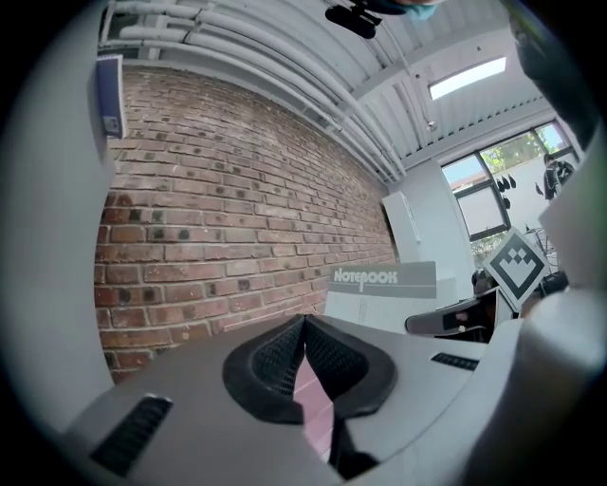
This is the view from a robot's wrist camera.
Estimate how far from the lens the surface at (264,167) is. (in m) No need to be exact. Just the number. 0.7
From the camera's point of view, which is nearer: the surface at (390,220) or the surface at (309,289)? surface at (309,289)
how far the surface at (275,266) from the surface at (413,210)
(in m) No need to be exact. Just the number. 2.9
